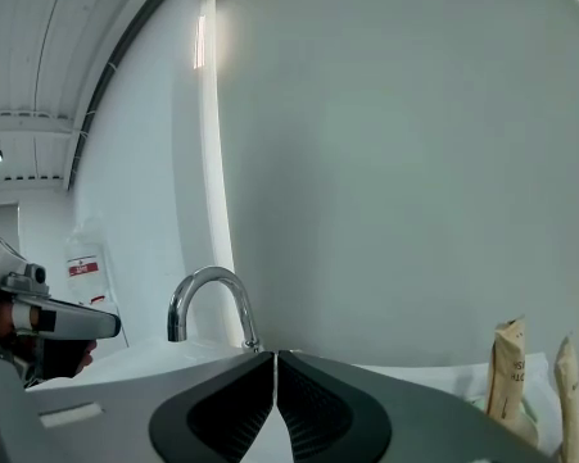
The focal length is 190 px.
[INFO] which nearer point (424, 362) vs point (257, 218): point (424, 362)
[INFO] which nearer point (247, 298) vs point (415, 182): point (247, 298)
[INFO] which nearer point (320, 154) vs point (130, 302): point (320, 154)
